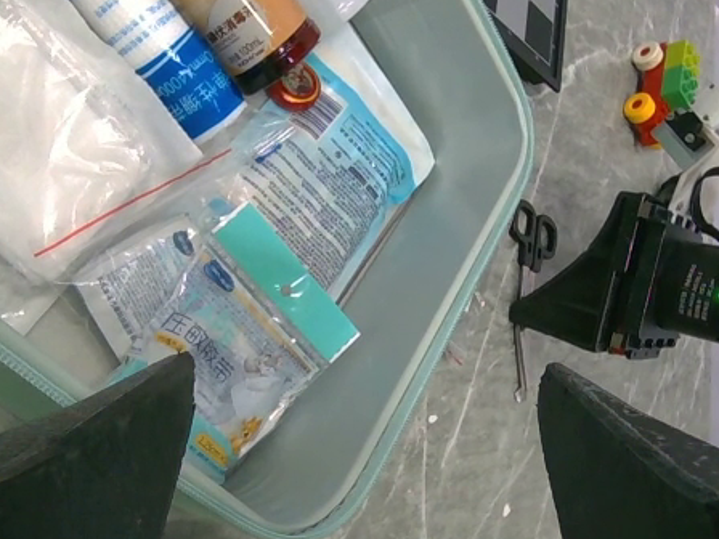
camera-nearest of the medicine kit at [440, 312] and the spot at [74, 427]: spot at [74, 427]
the spot at [66, 148] vs the spot at [496, 175] nearer: spot at [66, 148]
the spot at [134, 502] camera depth (centimetres): 12
the spot at [678, 459] z distance from camera (centimetres): 8
the spot at [649, 483] depth estimate (centimetres): 8
